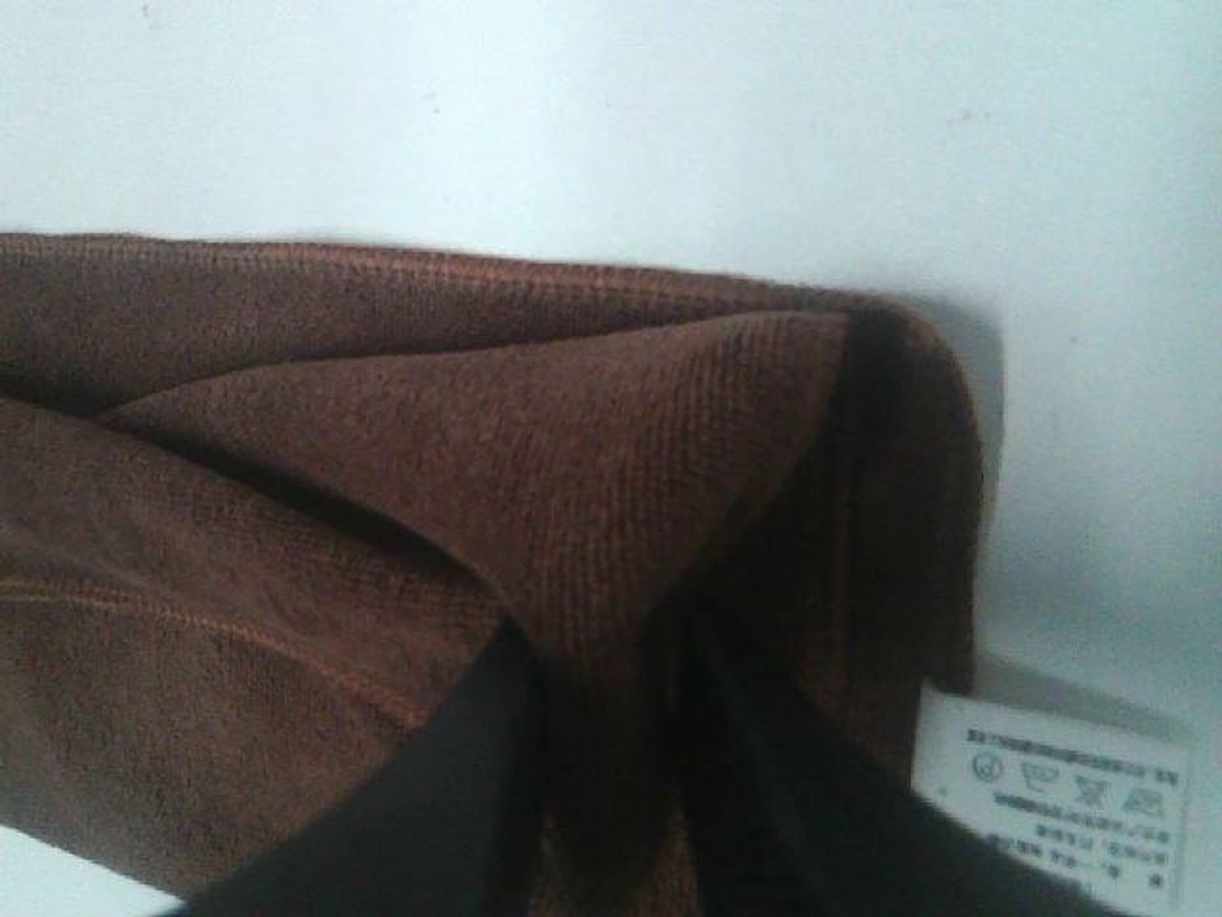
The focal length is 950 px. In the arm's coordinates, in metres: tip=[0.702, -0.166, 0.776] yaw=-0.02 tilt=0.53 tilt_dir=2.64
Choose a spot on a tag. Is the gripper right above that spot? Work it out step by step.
Tag: at (1051, 767)
Spot straight below the gripper: (716, 593)
Gap right in the picture ≈ 0.049 m
Gap up in the picture ≈ -0.017 m
Picture right, in the arm's axes = (cos(yaw), sin(yaw)) = (cos(-0.02), sin(-0.02)) = (1.000, -0.020)
Picture up, in the arm's axes = (-sin(yaw), cos(yaw)) = (0.020, 1.000)
Move = gap right × picture right + gap up × picture up = 0.049 × (1.000, -0.020) + (-0.017) × (0.020, 1.000) = (0.049, -0.018) m
Goal = tip + move = (0.702, -0.166) + (0.049, -0.018) = (0.751, -0.184) m
Length of the move = √(0.049² + (-0.018)²) = 0.052 m
Lined up (within 0.02 m)? 0.052 ≥ 0.02, so no
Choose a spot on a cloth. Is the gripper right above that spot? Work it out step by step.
Cloth: at (384, 461)
Spot straight below the gripper: (716, 593)
Gap right in the picture ≈ -0.035 m
Gap up in the picture ≈ 0.024 m
Picture right, in the arm's axes = (cos(yaw), sin(yaw)) = (cos(-0.02), sin(-0.02)) = (1.000, -0.020)
Picture up, in the arm's axes = (-sin(yaw), cos(yaw)) = (0.020, 1.000)
Move = gap right × picture right + gap up × picture up = -0.035 × (1.000, -0.020) + 0.024 × (0.020, 1.000) = (-0.035, 0.025) m
Goal = tip + move = (0.702, -0.166) + (-0.035, 0.025) = (0.667, -0.141) m
Length of the move = √((-0.035)² + 0.025²) = 0.043 m
Lined up (within 0.02 m)? 0.043 ≥ 0.02, so no
